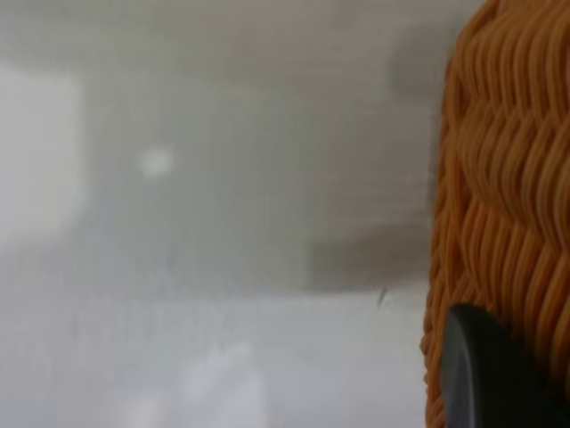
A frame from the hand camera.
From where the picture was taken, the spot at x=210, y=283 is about 20.5 cm away.
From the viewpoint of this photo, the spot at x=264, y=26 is 18.9 cm away.
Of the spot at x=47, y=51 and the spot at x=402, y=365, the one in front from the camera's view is the spot at x=47, y=51.
